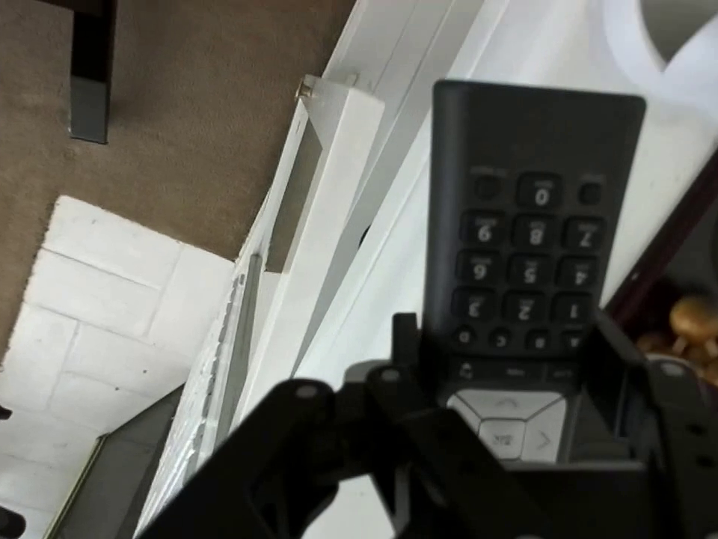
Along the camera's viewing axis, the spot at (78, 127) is 1268mm out.
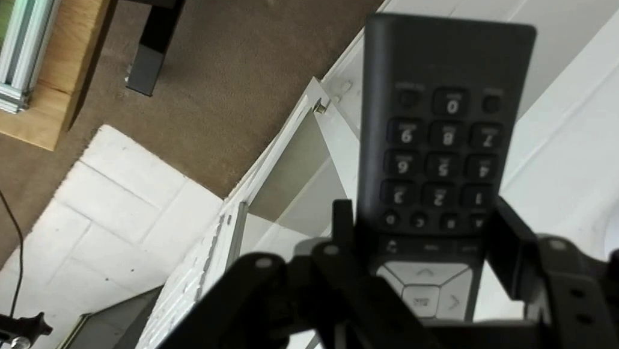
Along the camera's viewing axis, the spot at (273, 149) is 1377mm out.
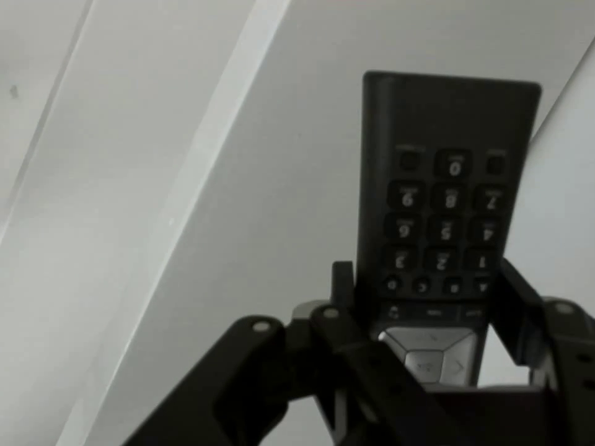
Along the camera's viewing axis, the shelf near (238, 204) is 209mm out.
